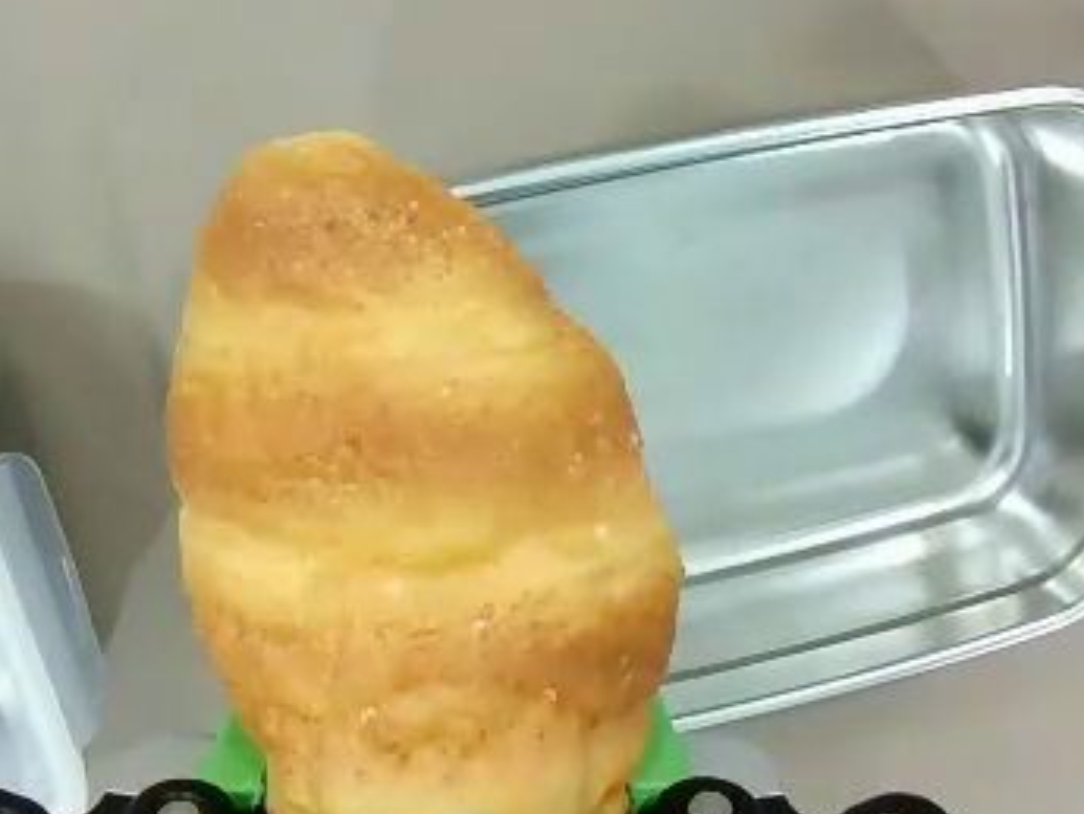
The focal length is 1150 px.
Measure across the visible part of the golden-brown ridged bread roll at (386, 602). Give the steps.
Real size: about 4.8 cm
Edges: (205, 634), (678, 552)
Size in pixels = sqrt((678 - 205)^2 + (634 - 552)^2) = 480 px
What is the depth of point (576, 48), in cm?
25.1
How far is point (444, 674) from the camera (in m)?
0.098
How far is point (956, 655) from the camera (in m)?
0.240
